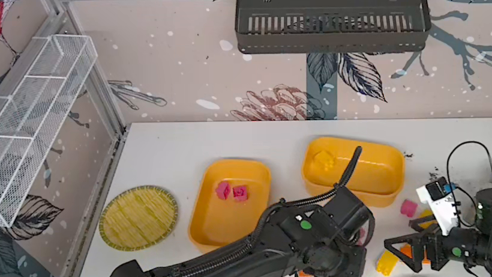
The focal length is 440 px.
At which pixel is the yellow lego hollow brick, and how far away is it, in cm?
(323, 158), 113.3 cm
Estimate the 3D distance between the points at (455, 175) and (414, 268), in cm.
47.2
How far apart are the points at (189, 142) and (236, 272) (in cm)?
78.0
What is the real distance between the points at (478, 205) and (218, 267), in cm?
42.0
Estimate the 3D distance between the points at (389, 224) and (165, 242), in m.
0.53
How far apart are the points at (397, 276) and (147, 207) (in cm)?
61.0
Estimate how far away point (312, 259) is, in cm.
58.0
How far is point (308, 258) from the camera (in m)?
0.58
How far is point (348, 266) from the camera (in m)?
0.73
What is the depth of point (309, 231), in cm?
58.6
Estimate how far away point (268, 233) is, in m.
0.56
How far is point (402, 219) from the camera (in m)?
1.04
